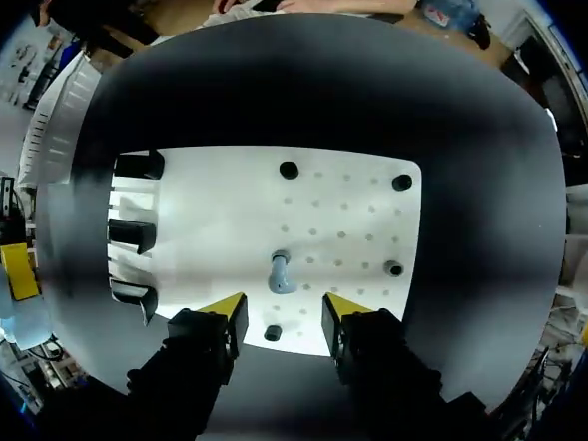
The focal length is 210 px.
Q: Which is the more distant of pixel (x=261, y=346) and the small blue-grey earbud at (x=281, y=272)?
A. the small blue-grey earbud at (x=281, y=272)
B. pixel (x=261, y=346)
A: B.
